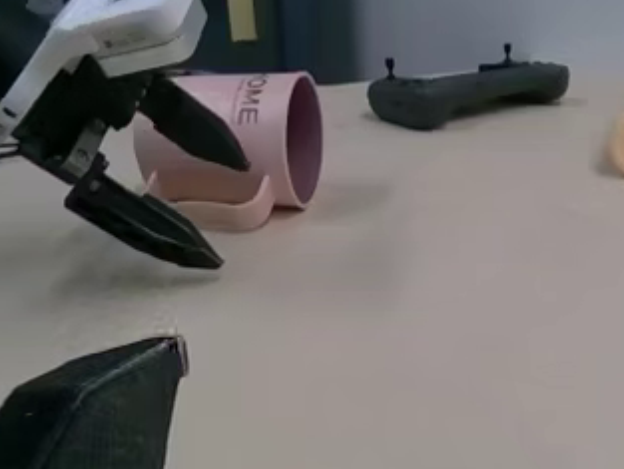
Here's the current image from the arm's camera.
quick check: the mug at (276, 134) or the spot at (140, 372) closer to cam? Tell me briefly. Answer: The spot at (140, 372), it seems.
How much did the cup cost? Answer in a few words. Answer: Can't tell from the photo.
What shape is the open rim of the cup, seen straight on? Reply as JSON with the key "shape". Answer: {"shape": "round"}
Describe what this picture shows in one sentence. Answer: A black-fingered robot gripper with a white body is next to a pink mug lying on its side on a pale surface, with a dark controller-like device with two small sticks behind it.
